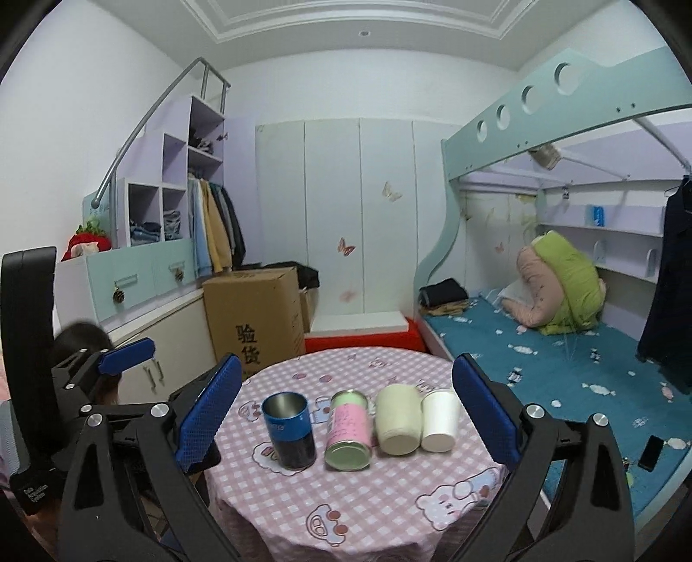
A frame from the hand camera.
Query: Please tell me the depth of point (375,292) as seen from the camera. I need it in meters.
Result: around 1.93 m
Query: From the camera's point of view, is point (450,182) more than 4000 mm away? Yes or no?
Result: no
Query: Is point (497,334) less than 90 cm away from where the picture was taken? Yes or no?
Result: no
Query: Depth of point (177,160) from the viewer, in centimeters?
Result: around 119 cm
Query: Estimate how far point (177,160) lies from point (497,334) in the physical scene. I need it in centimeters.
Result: around 205 cm
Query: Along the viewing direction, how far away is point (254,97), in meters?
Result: around 1.64 m
